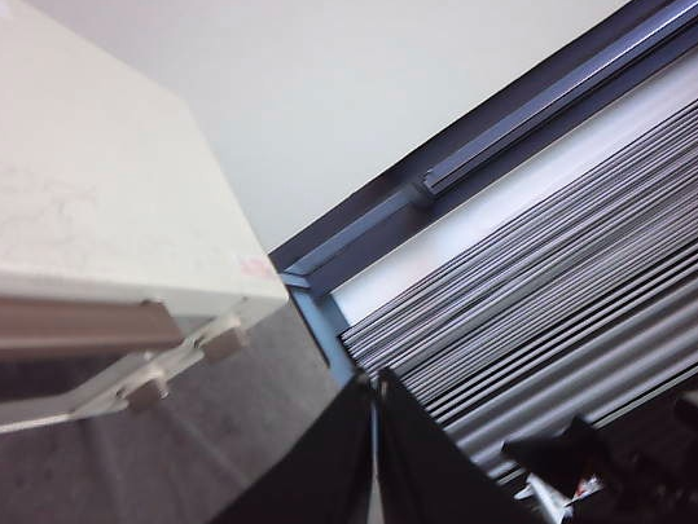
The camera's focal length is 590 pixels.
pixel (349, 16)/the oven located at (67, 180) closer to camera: the oven located at (67, 180)
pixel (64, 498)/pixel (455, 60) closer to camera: pixel (64, 498)
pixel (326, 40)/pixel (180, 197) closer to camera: pixel (180, 197)
